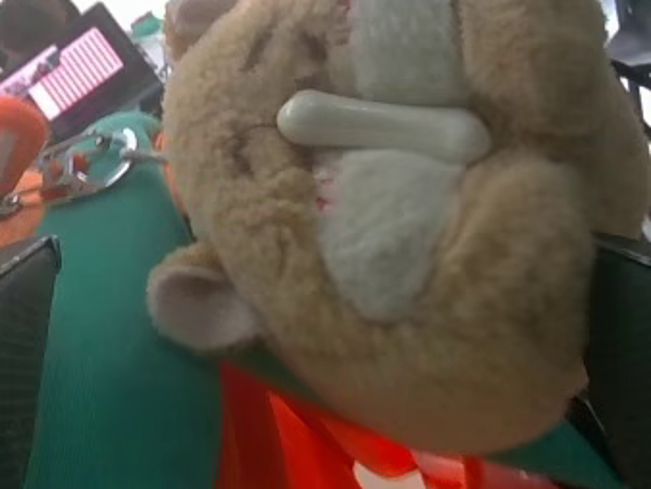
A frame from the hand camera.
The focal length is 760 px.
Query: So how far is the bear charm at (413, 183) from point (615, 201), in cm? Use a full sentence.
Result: The vector from the bear charm at (413, 183) to point (615, 201) has a length of 2.8 cm.
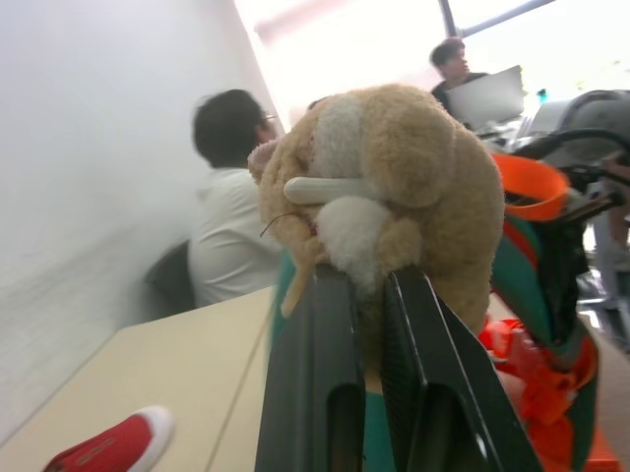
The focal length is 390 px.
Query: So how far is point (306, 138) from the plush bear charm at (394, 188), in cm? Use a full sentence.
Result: The vector from point (306, 138) to the plush bear charm at (394, 188) has a length of 3.1 cm.
